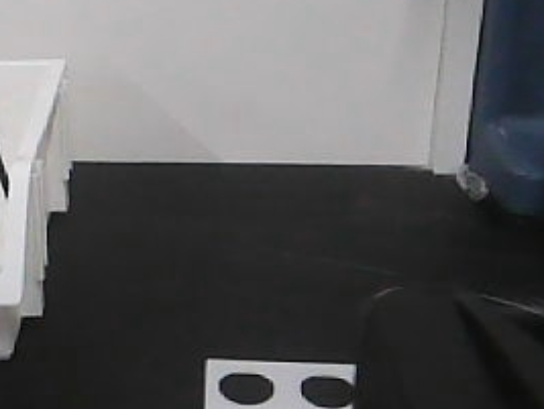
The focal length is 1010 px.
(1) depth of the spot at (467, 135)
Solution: The spot at (467, 135) is at a depth of 82.9 centimetres.
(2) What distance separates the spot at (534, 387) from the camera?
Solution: From where the picture was taken, the spot at (534, 387) is about 9.4 centimetres away.
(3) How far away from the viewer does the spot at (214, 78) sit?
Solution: The spot at (214, 78) has a depth from the camera of 81.4 centimetres.
